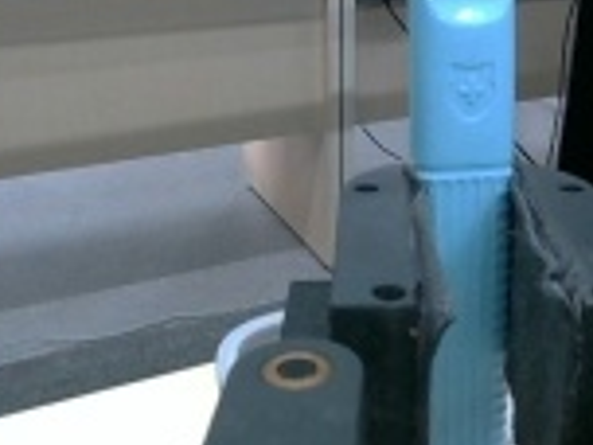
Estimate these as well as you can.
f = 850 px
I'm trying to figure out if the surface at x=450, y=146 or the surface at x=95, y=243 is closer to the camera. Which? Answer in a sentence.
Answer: Between the surface at x=95, y=243 and the surface at x=450, y=146, the nearer to the camera turns out to be the surface at x=450, y=146.
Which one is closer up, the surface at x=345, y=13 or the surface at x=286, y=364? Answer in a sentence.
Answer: When the surface at x=345, y=13 and the surface at x=286, y=364 are compared by distance to the camera, the closer is the surface at x=286, y=364.
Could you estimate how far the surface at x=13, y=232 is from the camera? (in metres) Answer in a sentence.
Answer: From the viewpoint of this photo, the surface at x=13, y=232 is 2.10 metres away.
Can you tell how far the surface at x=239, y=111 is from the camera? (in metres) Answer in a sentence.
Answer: In camera coordinates, the surface at x=239, y=111 has a depth of 1.63 metres.
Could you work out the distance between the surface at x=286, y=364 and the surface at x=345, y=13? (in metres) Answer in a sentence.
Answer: From the surface at x=286, y=364 to the surface at x=345, y=13 it is 1.57 metres.
